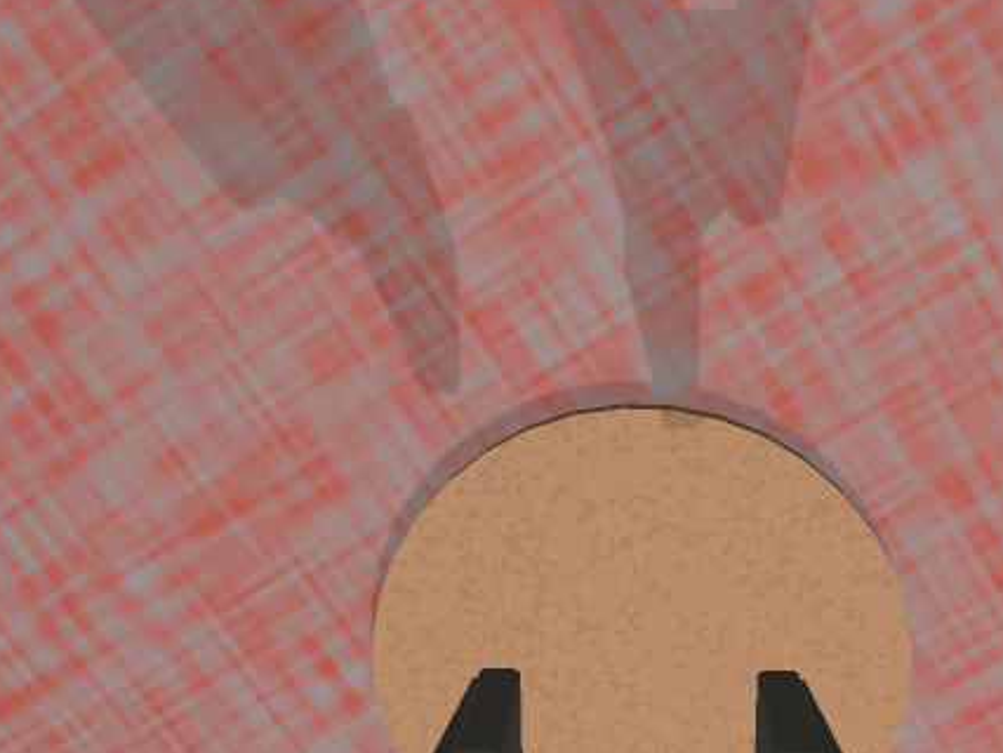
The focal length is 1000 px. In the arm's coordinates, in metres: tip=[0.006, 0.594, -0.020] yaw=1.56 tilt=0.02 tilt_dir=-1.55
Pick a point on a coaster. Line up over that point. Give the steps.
Coaster: at (641, 636)
Spot straight below the gripper: (645, 609)
Gap right in the picture ≈ 0.000 m
Gap up in the picture ≈ -0.005 m
Picture right, in the arm's axes = (cos(yaw), sin(yaw)) = (cos(1.56), sin(1.56)) = (0.011, 1.000)
Picture up, in the arm's axes = (-sin(yaw), cos(yaw)) = (-1.000, 0.011)
Move = gap right × picture right + gap up × picture up = 0.000 × (0.011, 1.000) + (-0.005) × (-1.000, 0.011) = (0.005, 0.000) m
Target = tip + move = (0.006, 0.594) + (0.005, 0.000) = (0.011, 0.594) m
Length of the move = √(0.005² + 0.000²) = 0.005 m
Lined up already (within 0.02 m)? 0.005 < 0.02, so yes
